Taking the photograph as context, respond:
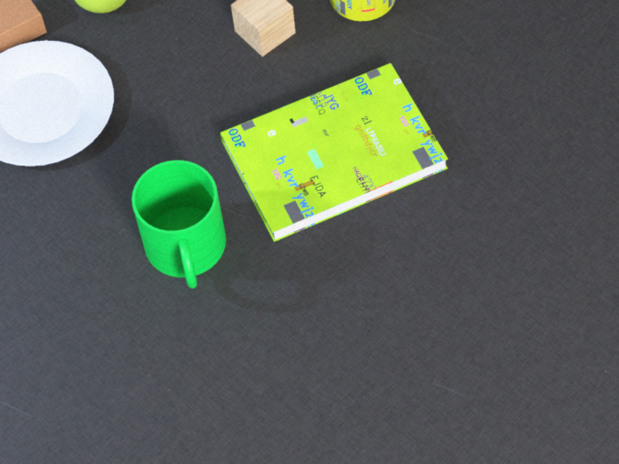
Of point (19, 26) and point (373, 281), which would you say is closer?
point (373, 281)

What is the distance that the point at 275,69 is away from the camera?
1.972 meters

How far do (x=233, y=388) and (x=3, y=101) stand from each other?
17.63 inches

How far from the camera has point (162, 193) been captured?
1848 millimetres

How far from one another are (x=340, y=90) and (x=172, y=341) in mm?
344

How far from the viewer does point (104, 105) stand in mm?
1944

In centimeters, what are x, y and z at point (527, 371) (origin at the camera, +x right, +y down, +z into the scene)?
(22.0, 14.1, 176.7)

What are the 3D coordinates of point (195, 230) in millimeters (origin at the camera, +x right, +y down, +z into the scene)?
(-116, -2, 1769)

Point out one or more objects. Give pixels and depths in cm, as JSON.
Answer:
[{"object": "book", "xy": [333, 151], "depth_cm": 188.8}, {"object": "mug", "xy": [178, 209], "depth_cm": 188.1}]

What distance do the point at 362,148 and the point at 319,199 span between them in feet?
0.258

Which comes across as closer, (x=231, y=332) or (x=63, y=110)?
(x=231, y=332)

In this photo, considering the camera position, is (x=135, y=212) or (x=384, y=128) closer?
(x=135, y=212)

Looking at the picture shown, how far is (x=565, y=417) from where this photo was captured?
1740 mm

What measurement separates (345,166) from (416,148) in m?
0.080

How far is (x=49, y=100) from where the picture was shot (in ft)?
6.438

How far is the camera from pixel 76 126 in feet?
6.364

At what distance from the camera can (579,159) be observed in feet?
6.199

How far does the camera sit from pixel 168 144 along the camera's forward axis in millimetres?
1929
